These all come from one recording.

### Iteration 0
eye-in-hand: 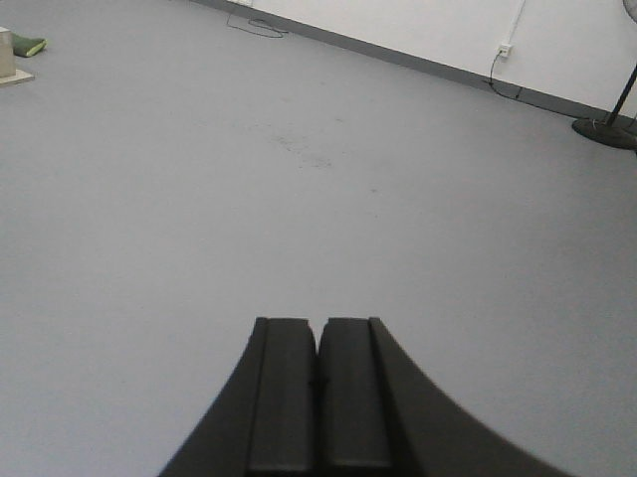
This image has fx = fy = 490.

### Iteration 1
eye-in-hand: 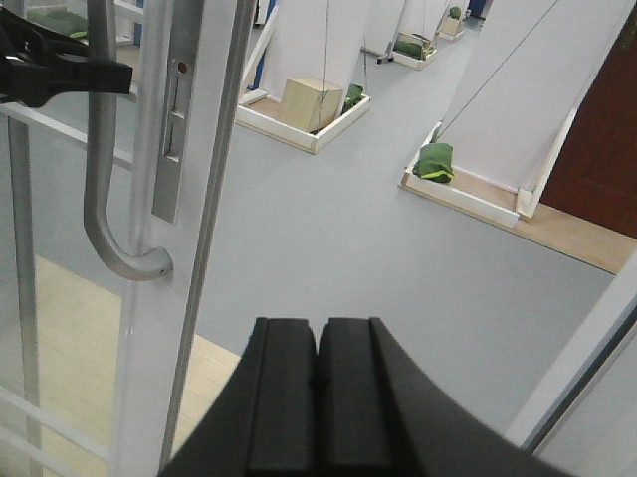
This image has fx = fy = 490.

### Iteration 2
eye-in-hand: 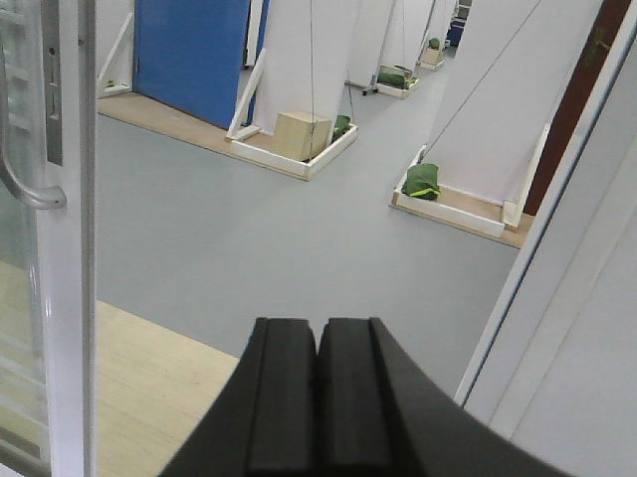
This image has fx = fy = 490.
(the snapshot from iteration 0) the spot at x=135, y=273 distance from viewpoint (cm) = 137
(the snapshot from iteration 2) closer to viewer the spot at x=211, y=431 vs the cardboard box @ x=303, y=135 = spot at x=211, y=431
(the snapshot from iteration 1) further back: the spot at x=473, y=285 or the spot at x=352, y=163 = spot at x=352, y=163
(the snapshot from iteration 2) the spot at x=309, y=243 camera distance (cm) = 221
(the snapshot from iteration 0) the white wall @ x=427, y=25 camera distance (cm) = 359
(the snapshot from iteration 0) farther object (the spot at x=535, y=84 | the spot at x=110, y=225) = spot at x=535, y=84
